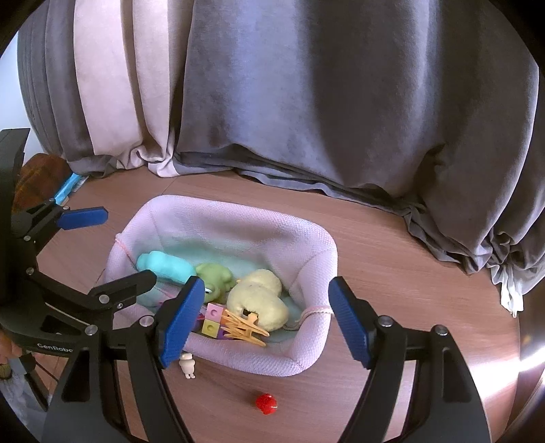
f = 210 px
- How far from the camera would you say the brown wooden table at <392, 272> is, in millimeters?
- Roughly 293 millimeters from the viewpoint.
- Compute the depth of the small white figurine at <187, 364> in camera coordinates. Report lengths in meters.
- 0.19 meters, roughly.
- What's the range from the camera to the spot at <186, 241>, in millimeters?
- Somewhere near 254 millimeters.
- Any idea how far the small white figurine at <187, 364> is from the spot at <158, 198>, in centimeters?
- They're about 21 centimeters apart.
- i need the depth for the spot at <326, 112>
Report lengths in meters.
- Its depth is about 0.31 meters.
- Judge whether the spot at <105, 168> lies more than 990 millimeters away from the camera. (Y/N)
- N
